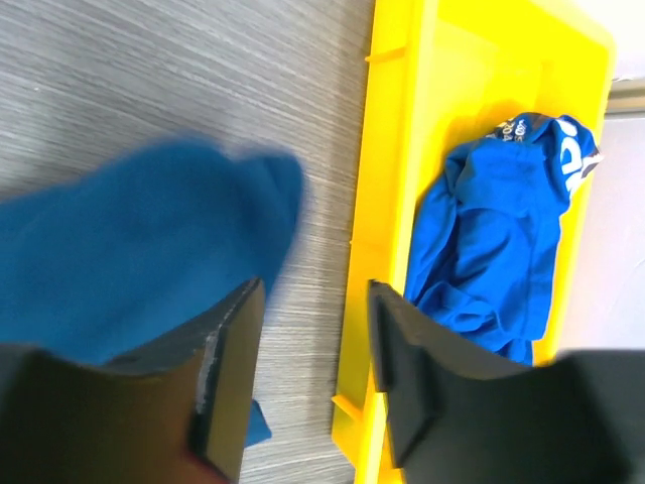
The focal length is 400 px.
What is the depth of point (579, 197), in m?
0.366
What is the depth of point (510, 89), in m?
0.364
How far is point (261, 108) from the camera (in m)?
0.237
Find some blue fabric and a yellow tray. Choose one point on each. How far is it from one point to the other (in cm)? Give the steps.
Blue fabric: pixel (487, 226), depth ≈ 31.0 cm
Yellow tray: pixel (458, 66), depth ≈ 32.0 cm
Difference across the image ≈ 13.3 cm
Depth difference = 32.0 - 31.0 = 1.0 cm
Total distance = √(difference across the image² + depth difference²) = √(13.3² + 1.0²) = 13.3 cm
